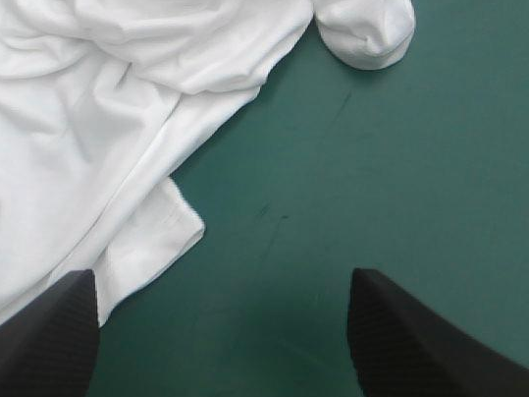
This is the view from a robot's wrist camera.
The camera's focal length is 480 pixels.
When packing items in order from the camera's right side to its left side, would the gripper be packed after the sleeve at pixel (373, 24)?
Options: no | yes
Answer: yes
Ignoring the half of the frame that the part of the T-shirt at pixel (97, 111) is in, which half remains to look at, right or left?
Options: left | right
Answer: right
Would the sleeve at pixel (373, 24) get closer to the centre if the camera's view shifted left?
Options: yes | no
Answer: no
